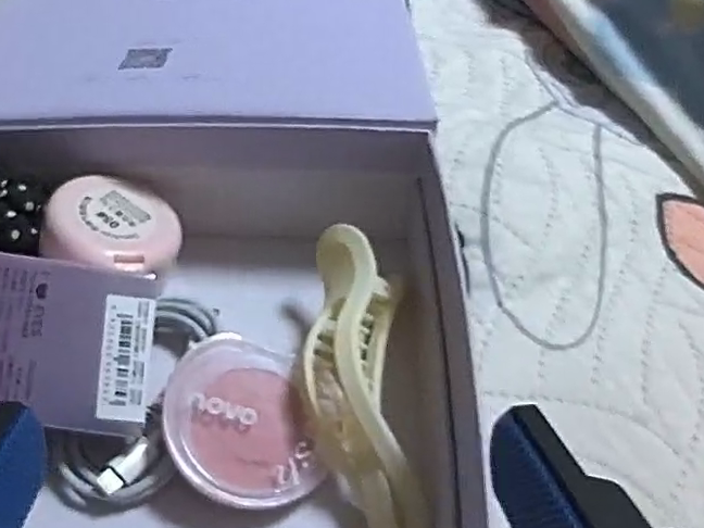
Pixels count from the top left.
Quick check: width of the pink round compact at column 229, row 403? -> 4.2 cm
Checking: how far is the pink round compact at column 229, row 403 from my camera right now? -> 19.3 cm
